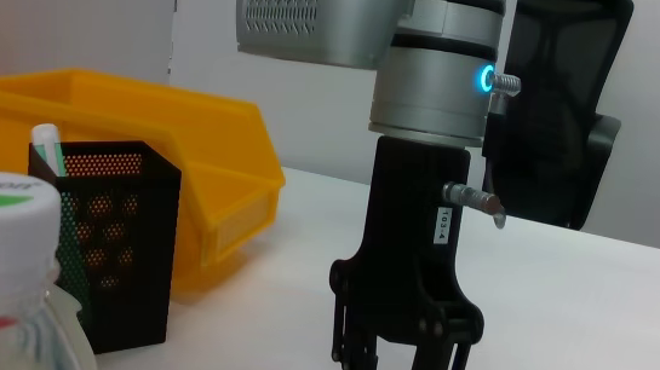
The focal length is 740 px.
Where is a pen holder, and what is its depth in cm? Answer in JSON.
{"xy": [119, 189], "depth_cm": 40.9}
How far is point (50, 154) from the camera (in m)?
0.422
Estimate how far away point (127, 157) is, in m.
0.482
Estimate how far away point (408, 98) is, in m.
0.318
